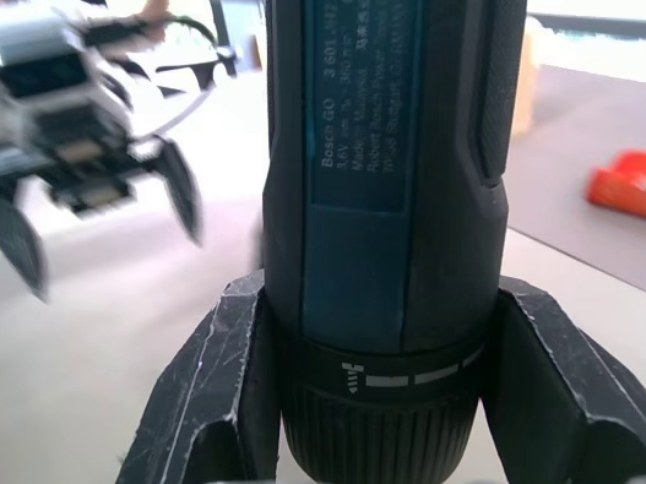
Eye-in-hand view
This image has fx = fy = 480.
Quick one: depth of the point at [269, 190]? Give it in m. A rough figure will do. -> 0.07 metres
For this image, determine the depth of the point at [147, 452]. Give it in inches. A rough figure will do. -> 2 inches
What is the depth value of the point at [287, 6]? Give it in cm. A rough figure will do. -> 6 centimetres
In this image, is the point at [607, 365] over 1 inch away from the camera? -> yep
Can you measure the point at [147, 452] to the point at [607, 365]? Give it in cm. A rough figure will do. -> 6 centimetres
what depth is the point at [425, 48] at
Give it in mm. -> 57 millimetres
